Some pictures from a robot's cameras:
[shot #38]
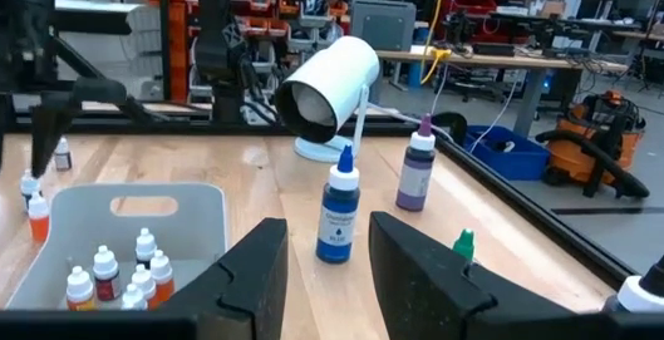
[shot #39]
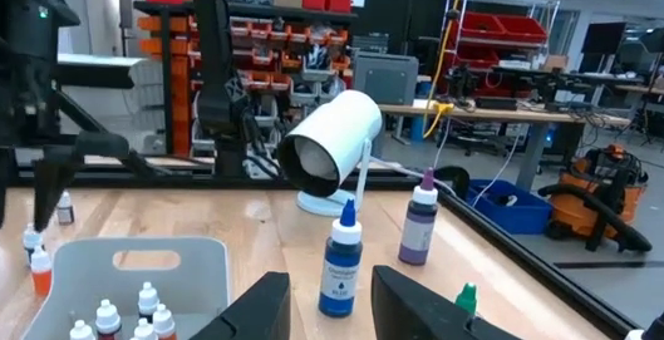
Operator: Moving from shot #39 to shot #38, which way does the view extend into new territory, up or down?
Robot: down
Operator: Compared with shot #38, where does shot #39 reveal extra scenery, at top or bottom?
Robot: top
